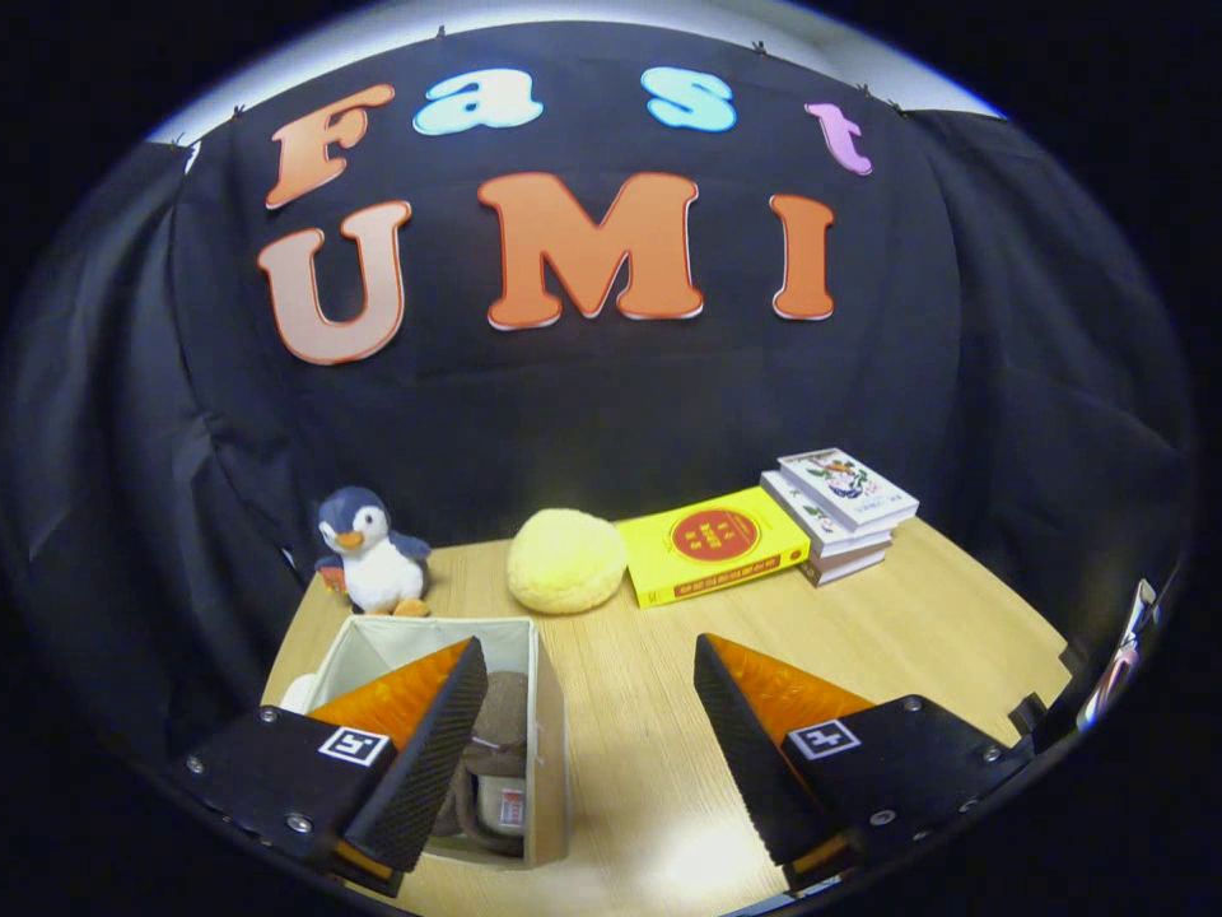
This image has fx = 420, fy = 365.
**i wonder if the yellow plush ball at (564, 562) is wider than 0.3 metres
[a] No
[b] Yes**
[a] No

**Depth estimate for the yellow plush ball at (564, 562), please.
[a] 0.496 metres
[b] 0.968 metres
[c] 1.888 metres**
[a] 0.496 metres

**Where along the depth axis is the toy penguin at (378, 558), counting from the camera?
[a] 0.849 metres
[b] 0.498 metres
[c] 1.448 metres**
[b] 0.498 metres

